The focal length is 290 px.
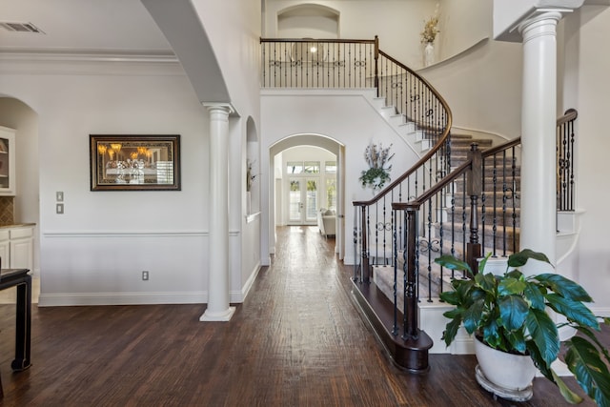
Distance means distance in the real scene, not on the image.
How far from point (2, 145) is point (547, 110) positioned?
659 centimetres

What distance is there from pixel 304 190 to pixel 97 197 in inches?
385

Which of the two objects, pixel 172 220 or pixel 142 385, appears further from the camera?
pixel 172 220

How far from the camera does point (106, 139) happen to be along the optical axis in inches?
138

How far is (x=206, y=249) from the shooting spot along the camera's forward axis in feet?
11.9

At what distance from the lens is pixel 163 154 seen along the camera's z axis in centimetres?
354

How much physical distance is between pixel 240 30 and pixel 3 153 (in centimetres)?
403

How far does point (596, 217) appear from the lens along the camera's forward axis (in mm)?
2812

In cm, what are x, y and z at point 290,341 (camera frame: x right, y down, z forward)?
(-13, 125, 262)

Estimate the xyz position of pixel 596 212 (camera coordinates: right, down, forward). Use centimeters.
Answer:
(282, 8, 281)

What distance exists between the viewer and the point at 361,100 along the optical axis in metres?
5.59

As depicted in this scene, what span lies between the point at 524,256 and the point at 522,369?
0.70 m

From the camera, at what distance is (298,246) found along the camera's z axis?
302 inches

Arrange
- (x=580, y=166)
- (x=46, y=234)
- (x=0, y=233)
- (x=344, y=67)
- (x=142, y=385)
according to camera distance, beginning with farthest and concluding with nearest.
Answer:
(x=344, y=67) > (x=0, y=233) > (x=46, y=234) > (x=580, y=166) > (x=142, y=385)

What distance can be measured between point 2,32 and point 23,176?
2.54 meters

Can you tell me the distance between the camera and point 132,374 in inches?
84.8

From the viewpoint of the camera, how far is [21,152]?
4.64 metres

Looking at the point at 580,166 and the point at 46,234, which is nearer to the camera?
the point at 580,166

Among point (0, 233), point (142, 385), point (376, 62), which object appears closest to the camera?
point (142, 385)

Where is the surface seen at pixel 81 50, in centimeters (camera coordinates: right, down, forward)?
(-259, -178, 337)

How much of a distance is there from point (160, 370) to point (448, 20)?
809 cm

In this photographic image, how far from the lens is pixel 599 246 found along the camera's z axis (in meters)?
2.83

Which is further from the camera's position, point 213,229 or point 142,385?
point 213,229
